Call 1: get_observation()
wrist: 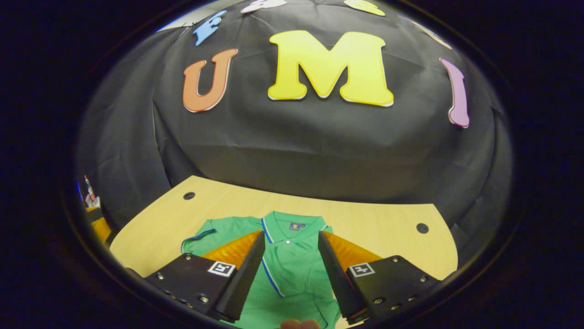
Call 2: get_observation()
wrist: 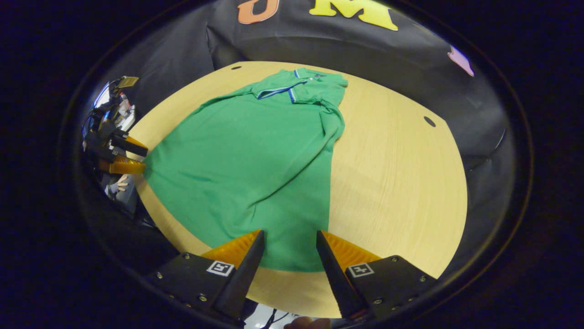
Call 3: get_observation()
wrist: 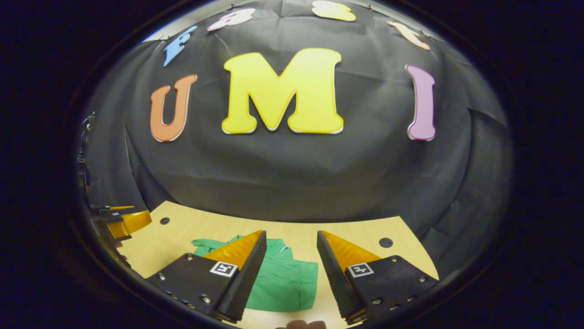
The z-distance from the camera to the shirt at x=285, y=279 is 258mm.
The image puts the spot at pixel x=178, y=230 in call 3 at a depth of 366mm.
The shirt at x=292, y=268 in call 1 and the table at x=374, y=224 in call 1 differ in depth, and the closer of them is the shirt.
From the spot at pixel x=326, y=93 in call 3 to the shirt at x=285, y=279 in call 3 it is 547mm.
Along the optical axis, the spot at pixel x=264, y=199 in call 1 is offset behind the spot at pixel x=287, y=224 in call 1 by 108mm.
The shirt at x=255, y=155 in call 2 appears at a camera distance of 204mm.
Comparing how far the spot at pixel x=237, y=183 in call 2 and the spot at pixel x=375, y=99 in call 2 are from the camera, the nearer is the spot at pixel x=237, y=183 in call 2.
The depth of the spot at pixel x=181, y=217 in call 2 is 148mm.
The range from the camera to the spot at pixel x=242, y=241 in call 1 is 115mm.
